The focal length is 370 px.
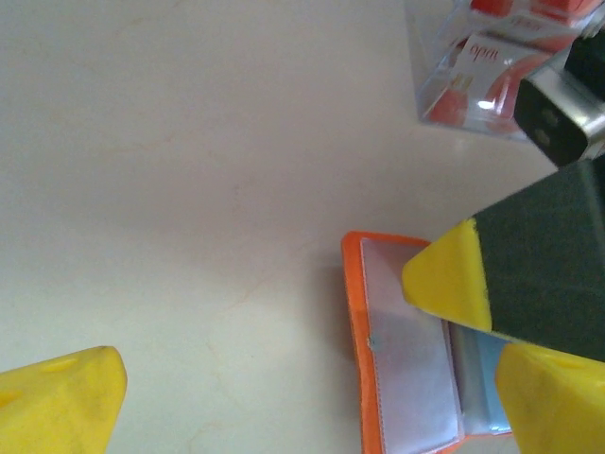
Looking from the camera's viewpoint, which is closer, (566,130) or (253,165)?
(566,130)

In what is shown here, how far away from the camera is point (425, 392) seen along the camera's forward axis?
0.516 ft

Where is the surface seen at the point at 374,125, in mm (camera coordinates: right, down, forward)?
(45, -63, 231)

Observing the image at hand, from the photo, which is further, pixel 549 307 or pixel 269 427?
pixel 269 427

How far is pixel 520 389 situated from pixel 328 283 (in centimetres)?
11.5

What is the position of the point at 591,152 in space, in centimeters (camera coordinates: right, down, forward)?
(11.7, -3.0, 14.9)

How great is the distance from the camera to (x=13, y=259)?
0.155 m

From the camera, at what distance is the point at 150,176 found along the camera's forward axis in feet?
0.594

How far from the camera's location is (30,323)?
0.492 ft

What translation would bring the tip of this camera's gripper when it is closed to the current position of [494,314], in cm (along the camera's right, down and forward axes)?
(5.4, -0.9, 1.4)

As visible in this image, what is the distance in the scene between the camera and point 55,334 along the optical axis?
152 millimetres

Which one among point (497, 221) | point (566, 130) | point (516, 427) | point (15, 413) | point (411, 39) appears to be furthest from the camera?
point (411, 39)

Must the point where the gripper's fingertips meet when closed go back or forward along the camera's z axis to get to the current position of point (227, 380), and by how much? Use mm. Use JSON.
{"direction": "forward", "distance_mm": 73}

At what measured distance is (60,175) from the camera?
0.169m

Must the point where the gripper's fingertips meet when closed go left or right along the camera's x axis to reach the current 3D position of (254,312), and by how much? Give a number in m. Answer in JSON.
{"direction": "left", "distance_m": 0.025}

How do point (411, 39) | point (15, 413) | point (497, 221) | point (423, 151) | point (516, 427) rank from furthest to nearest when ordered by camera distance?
point (411, 39) > point (423, 151) > point (497, 221) > point (516, 427) > point (15, 413)

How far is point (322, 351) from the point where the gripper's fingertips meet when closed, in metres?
0.094

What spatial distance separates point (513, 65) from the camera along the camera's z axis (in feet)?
0.735

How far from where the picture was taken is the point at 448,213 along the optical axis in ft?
0.752

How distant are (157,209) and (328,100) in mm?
119

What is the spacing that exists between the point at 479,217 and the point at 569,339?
0.133 feet

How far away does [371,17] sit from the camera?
25.5 centimetres

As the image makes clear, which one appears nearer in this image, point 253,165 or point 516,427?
point 516,427

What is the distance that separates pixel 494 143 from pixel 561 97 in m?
0.114

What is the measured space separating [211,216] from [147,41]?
0.104 meters

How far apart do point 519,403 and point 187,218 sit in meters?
0.150

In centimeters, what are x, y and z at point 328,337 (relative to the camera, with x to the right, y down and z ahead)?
(1.3, 5.5, 18.6)
